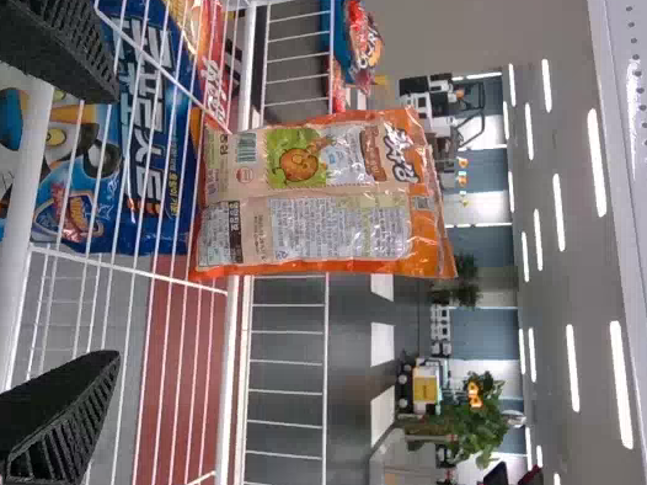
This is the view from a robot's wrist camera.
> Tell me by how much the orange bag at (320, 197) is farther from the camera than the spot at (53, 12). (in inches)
11.2 inches
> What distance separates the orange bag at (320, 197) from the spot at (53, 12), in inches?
11.5 inches
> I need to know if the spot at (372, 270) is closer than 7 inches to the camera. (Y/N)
N
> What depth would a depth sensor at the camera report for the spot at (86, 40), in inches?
5.3 inches
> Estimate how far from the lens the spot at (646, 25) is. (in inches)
16.5 inches
